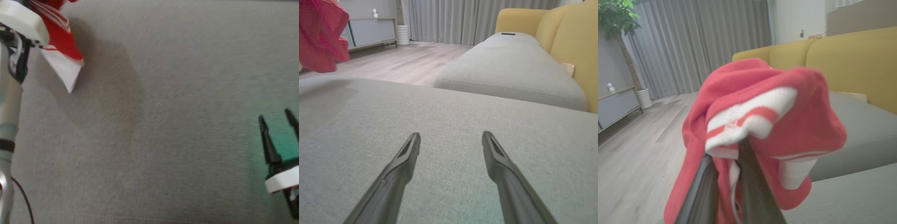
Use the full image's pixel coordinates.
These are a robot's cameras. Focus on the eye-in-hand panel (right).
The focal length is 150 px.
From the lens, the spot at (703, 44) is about 333 centimetres away.
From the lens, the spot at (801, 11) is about 206 centimetres away.
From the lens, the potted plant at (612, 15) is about 215 centimetres away.
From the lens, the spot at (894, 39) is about 75 centimetres away.
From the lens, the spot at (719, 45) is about 339 centimetres away.
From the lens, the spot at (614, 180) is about 100 centimetres away.
